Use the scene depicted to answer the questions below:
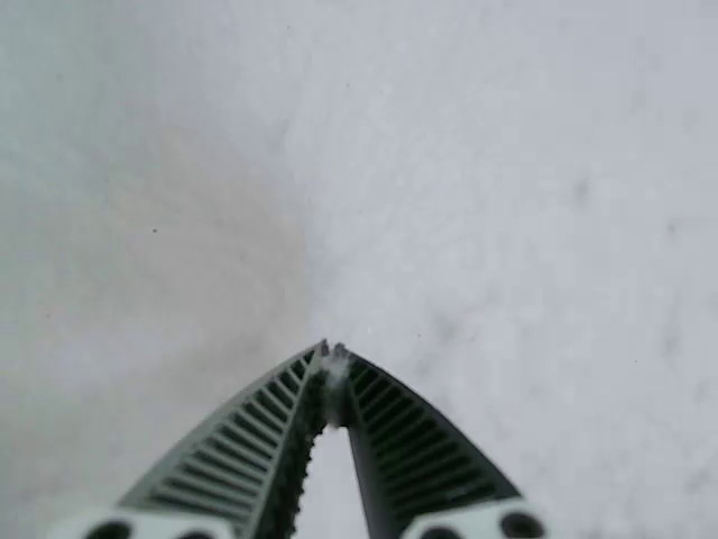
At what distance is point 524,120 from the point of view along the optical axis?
5.78 inches

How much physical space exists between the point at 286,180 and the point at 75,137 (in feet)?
0.193

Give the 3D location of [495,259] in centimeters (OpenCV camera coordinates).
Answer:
(4.0, -0.3, 14.7)

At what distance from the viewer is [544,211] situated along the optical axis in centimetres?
14.8

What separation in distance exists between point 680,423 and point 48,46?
0.211m

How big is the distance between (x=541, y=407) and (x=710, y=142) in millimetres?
93

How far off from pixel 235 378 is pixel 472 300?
7.2cm

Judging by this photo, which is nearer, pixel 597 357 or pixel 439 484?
pixel 439 484

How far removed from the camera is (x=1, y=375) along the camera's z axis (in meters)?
0.141

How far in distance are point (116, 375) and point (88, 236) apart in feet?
0.130

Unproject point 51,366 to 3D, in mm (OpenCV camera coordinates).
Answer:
(-86, 27, 142)

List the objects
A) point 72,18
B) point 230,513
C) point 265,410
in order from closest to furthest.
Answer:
point 230,513, point 265,410, point 72,18

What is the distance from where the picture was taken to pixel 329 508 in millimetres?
146

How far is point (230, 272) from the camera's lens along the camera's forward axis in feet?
0.470

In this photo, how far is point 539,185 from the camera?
14.7 centimetres

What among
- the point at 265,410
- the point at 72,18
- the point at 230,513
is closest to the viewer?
the point at 230,513

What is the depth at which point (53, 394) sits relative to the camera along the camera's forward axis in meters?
0.142

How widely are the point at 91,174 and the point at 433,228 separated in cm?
9.7

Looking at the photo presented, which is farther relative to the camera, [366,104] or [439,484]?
[366,104]

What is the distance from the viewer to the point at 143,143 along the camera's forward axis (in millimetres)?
142

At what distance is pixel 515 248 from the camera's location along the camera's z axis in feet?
0.483

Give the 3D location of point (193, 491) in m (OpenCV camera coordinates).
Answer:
(-0.026, 0.035, 0.081)

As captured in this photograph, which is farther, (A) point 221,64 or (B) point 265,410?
(A) point 221,64
